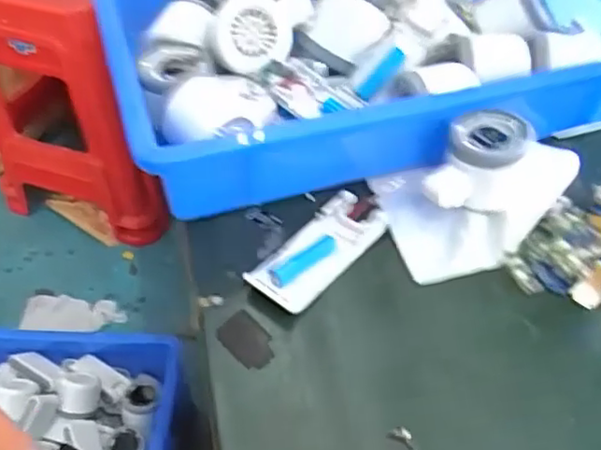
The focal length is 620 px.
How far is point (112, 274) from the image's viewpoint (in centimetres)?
132.5

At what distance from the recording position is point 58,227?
4.546 ft

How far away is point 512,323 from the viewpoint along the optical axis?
0.391 meters

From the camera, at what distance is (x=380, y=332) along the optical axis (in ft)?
1.247

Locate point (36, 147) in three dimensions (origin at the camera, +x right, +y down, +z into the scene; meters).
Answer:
(-0.528, -0.155, 1.283)

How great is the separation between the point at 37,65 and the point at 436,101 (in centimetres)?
91.0

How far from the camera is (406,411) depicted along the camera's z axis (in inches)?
13.73

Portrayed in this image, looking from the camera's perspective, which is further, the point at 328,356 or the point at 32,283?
the point at 32,283

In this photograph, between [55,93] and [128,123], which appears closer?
[128,123]

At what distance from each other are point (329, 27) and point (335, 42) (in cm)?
1.3

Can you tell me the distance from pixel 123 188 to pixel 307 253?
946 millimetres

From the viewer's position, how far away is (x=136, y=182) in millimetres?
1272

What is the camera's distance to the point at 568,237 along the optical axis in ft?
1.405

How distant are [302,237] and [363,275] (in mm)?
49

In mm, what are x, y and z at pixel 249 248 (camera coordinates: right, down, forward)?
(-35, 17, 429)

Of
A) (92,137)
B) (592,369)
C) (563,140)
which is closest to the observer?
(592,369)

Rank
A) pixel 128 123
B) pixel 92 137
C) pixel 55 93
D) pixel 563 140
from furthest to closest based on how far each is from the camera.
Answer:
pixel 55 93 > pixel 92 137 > pixel 563 140 > pixel 128 123

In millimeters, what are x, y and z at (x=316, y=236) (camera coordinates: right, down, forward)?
(11, 8, 425)

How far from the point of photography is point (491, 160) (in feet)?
1.384

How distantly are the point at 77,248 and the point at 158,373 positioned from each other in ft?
1.549

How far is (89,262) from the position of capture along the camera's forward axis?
1.342 metres

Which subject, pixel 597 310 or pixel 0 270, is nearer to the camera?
pixel 597 310

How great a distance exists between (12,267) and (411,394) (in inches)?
46.72
